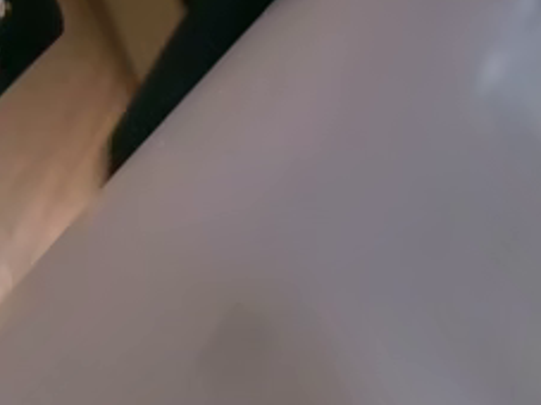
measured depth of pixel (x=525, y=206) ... 3.2in
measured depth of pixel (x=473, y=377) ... 2.8in
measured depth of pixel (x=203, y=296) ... 2.9in
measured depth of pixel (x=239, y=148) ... 3.4in
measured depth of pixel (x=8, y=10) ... 26.8in
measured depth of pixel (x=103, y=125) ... 33.1in
